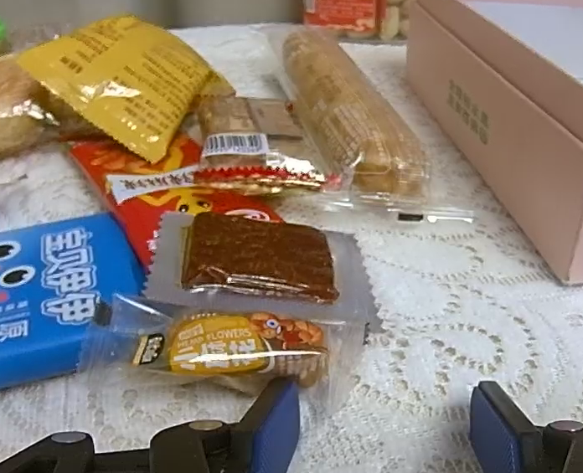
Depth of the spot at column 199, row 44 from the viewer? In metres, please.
0.429 m
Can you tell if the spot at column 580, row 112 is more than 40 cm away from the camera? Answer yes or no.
no
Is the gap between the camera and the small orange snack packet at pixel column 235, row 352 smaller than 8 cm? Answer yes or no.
no
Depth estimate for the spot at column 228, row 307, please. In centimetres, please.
17.8 cm
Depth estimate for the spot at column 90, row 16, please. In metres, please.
0.469 m
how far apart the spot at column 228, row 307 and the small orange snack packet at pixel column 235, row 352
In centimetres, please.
1.7 cm
